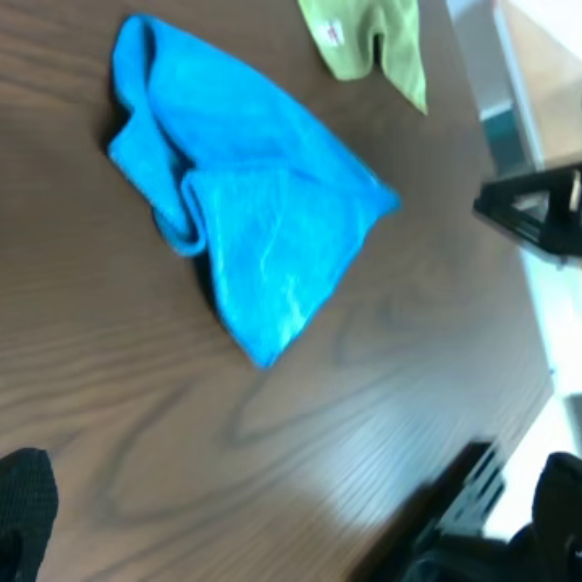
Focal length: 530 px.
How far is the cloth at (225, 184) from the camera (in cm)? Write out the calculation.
Real size ≈ 23.8 cm
Opposite edges: (113, 78), (334, 286)
Size in pixels = √((334 - 113)² + (286 - 78)²) = 303 px
Depth = focal length · real size / size in pixels = 530 · 23.8 / 303 = 41.6 cm
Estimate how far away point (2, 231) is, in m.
0.268
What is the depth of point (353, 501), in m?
0.441
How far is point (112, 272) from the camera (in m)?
0.313
